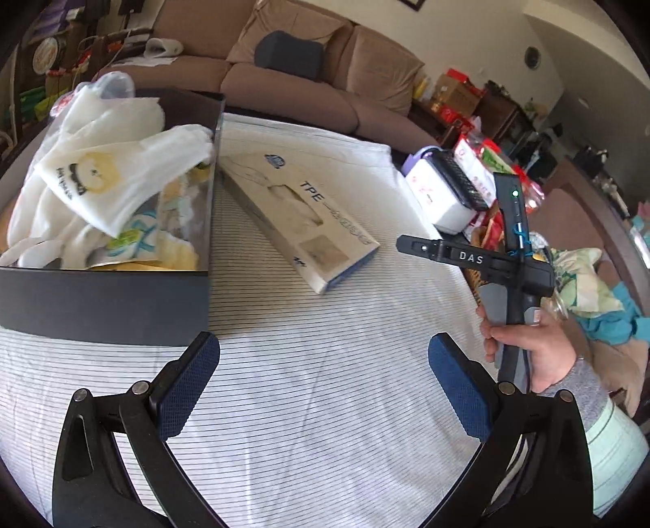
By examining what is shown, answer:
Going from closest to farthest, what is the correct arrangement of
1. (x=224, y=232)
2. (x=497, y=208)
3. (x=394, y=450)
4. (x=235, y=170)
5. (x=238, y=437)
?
(x=238, y=437), (x=394, y=450), (x=224, y=232), (x=235, y=170), (x=497, y=208)

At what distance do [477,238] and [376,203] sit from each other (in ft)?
0.730

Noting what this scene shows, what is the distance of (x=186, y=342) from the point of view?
0.184m

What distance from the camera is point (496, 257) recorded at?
6.96 inches

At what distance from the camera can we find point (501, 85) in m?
1.630

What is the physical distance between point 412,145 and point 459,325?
1.176m

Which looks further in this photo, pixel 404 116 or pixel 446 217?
pixel 404 116

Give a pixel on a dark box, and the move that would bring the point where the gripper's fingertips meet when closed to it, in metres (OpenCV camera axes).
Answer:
[109, 300], offset (-0.131, -0.011, -0.019)

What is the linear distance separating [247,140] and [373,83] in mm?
1299

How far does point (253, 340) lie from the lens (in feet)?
0.743

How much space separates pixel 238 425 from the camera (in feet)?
0.559

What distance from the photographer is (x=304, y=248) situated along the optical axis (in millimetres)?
298

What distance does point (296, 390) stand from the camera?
21.2 centimetres

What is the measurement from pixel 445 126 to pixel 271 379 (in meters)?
1.682

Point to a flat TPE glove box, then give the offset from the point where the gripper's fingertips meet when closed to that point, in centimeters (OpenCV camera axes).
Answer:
[300,219], offset (-2.9, -9.2, 20.0)

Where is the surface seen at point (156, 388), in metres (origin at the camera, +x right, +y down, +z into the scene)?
(-0.054, 0.041, 0.061)

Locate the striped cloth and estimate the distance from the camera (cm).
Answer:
(325, 406), 21.2 cm

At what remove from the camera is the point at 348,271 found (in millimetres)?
329

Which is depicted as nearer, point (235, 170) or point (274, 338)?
point (274, 338)

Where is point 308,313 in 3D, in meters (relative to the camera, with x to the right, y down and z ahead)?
(-0.015, 0.056, 0.272)
